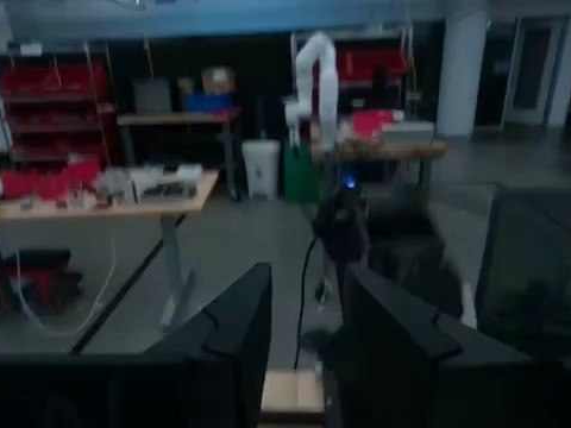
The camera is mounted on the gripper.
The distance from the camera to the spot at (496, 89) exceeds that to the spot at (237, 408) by 6.25 m.
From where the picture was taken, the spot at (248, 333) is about 0.07 m away.
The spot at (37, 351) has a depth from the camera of 2.30 m.
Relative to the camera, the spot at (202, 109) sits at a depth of 5.47 m.
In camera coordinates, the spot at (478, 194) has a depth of 4.66 m.
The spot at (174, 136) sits 5.52 m from the camera.
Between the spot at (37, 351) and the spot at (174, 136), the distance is 3.77 m.
